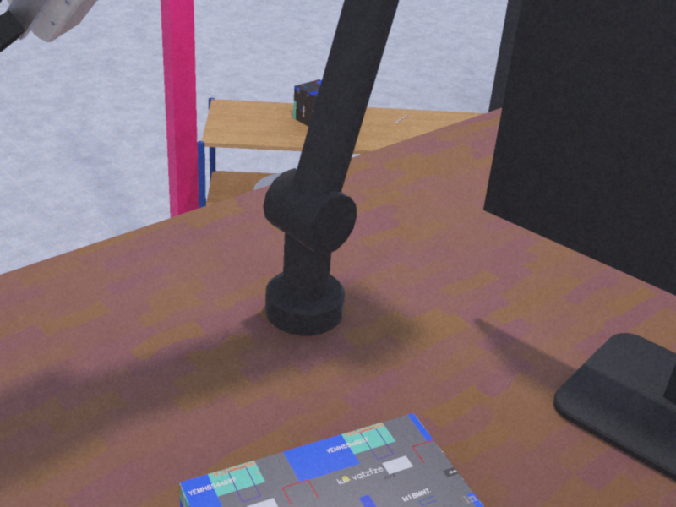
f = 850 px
Give the depth of pixel [618, 25] relative to the camera.
1) 41 cm
2) 127 cm
3) 72 cm
3) 72 cm

Please report the distance between the lens and pixel [291, 250].
1) 30 cm
2) 51 cm
3) 87 cm
4) 148 cm
3) 87 cm

Find the depth of pixel [152, 499].
1) 44 cm
2) 71 cm
3) 27 cm
4) 114 cm
2) 71 cm

